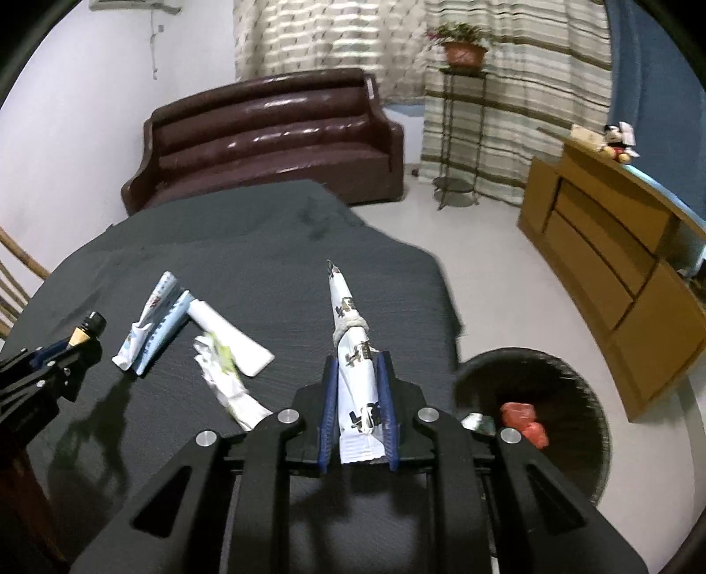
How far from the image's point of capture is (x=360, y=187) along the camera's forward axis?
1590 mm

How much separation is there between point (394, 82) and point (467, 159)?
845mm

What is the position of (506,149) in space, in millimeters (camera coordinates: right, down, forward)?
(1025, -1018, 1449)

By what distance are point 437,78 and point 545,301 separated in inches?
66.94

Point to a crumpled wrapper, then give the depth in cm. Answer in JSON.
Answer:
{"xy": [226, 379], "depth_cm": 14.4}

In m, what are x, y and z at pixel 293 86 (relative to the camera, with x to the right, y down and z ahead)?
(-0.475, -1.553, 1.511)

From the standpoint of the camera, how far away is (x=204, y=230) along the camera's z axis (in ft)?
1.15

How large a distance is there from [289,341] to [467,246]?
1.32 metres

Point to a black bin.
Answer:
(590, 419)

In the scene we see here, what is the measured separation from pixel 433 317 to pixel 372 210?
154.9 centimetres

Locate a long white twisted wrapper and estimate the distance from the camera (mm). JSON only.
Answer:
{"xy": [353, 334], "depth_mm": 119}

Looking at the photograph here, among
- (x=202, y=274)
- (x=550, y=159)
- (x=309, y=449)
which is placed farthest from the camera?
(x=550, y=159)

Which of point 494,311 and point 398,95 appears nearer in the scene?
point 494,311

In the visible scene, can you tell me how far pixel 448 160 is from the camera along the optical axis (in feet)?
5.66

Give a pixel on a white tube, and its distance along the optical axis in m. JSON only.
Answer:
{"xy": [230, 339], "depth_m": 0.168}

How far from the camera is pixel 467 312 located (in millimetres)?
987

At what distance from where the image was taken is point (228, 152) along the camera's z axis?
1.57 m

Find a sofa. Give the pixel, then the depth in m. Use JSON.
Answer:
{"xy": [272, 145], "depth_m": 1.631}

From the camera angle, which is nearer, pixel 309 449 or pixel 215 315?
pixel 309 449

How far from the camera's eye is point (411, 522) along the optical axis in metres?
0.10

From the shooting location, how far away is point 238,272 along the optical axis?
0.810 feet

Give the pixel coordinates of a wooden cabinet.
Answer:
(617,274)

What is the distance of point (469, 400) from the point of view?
28.7 cm
